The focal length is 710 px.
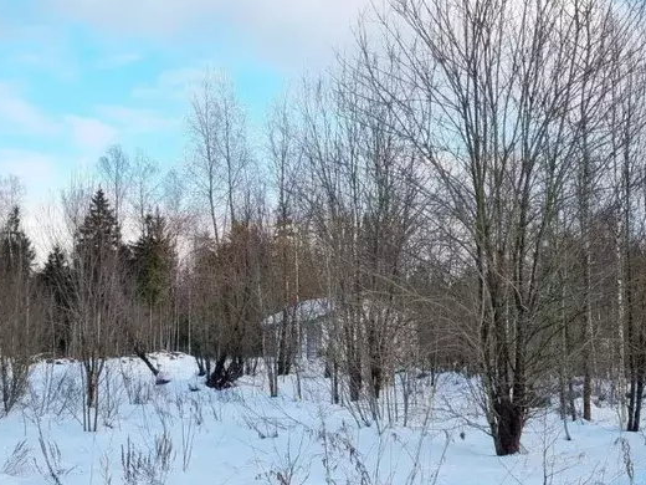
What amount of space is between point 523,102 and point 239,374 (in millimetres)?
12783

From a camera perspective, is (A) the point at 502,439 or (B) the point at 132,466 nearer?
(B) the point at 132,466

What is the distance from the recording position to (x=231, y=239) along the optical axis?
19787 mm

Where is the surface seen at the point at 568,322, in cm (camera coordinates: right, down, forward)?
(266, 87, 754)

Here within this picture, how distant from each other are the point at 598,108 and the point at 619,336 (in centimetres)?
330

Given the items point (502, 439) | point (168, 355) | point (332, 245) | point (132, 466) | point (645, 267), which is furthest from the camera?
point (168, 355)

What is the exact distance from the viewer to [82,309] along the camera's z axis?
10313mm

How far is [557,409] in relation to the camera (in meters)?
12.5

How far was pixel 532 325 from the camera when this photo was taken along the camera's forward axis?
7.44 m

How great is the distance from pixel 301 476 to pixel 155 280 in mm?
31027

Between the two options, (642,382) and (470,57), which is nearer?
(470,57)

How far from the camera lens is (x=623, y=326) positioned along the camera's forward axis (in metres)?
10.2

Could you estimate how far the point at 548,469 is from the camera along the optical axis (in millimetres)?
6409

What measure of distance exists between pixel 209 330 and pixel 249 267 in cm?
234

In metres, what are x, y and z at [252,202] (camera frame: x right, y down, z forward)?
(-2.09, -1.20, 21.73)

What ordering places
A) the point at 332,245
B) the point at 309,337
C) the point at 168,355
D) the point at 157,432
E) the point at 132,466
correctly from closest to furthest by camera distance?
the point at 132,466
the point at 157,432
the point at 332,245
the point at 309,337
the point at 168,355

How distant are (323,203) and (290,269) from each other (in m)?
3.64

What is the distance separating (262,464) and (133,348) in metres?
12.4

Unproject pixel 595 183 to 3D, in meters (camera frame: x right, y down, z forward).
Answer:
(3.29, -0.71, 8.45)

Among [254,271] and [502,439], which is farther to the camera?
[254,271]

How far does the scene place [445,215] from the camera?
8187 millimetres

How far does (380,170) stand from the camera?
12.7m

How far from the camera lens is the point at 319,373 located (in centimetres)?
2164
